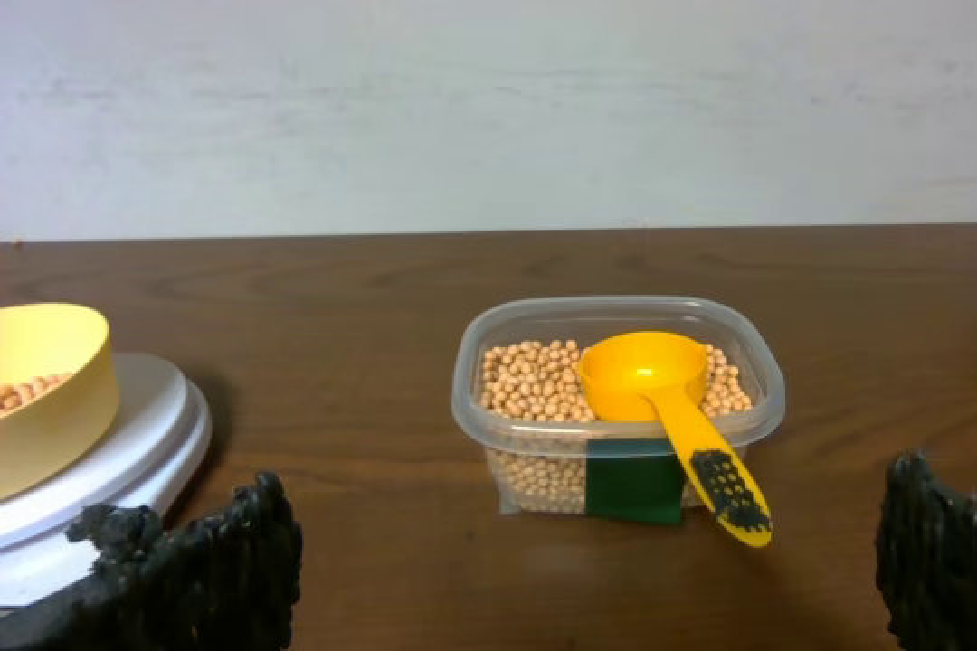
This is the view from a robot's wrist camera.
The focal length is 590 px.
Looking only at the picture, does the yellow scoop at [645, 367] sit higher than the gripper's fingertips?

Yes.

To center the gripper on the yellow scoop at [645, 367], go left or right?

right

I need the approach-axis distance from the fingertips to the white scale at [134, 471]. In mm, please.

Roughly 156 millimetres ahead of the tips.

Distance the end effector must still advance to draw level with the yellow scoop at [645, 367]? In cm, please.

Roughly 20.7 centimetres.

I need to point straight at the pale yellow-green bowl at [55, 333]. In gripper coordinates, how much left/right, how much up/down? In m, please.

The alignment correction needed for the pale yellow-green bowl at [55, 333] in the gripper frame is 0.288 metres to the left and 0.068 metres down.

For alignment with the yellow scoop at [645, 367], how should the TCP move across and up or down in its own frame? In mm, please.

To line the gripper up with the yellow scoop at [645, 367] in its own frame, it should move 37 millimetres to the right and 83 millimetres down.

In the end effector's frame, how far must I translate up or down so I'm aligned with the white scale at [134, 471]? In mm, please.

The up/down move of the end effector in its own frame that lines it up with the white scale at [134, 471] is 114 millimetres down.

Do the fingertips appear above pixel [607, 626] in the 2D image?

Yes.

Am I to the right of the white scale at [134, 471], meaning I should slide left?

yes

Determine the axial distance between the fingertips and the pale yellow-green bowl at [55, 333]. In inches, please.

The pale yellow-green bowl at [55, 333]: 8.5 inches.

